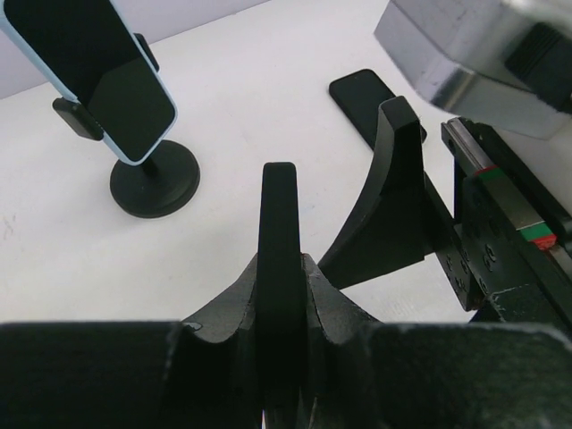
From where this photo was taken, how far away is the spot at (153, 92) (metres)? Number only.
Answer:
0.310
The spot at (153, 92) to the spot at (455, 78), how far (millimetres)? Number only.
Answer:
299
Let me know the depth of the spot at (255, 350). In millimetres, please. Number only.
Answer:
80
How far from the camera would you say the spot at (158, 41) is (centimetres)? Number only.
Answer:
57.8
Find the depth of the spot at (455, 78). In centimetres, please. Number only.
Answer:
6.8
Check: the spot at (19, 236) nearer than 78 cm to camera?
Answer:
Yes.
